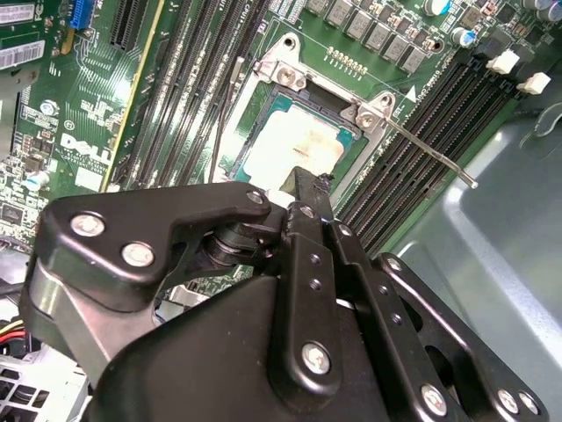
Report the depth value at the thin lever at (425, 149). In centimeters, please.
15.6
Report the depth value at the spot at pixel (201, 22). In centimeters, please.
15.4
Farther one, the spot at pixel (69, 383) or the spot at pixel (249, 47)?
spot at pixel (69, 383)
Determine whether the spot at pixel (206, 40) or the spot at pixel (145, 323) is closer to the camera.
spot at pixel (145, 323)
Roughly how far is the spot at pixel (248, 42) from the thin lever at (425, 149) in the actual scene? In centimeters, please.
9.4
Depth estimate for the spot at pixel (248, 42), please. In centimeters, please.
15.9
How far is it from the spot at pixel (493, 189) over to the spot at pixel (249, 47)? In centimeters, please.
14.2
